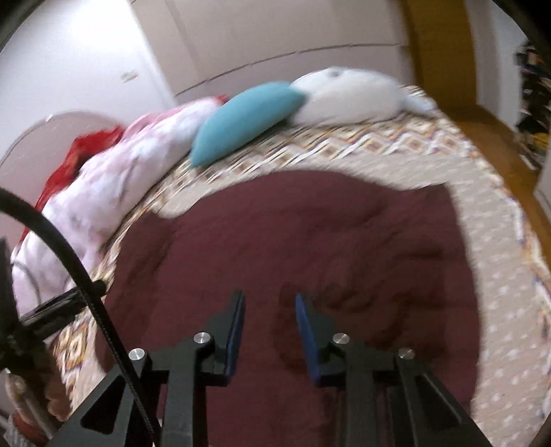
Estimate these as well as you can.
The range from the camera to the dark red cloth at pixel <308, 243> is 20.8 cm.
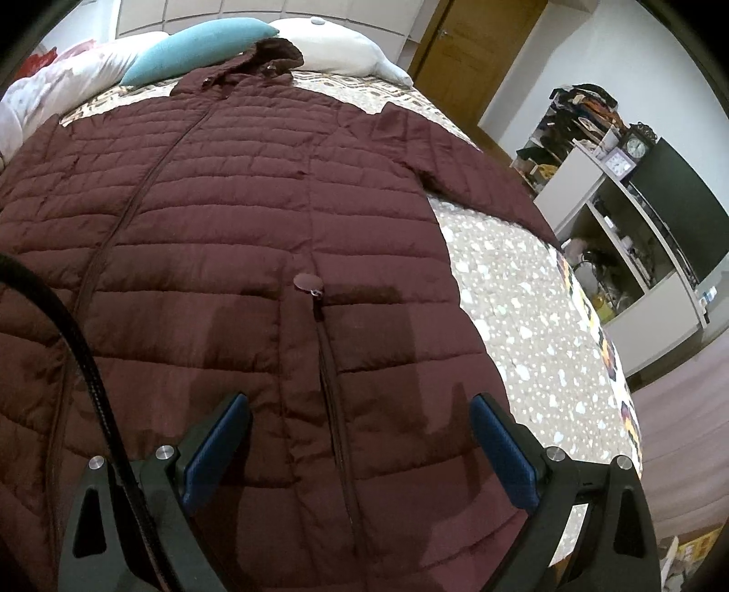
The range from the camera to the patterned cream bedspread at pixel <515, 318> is 20.9 cm.
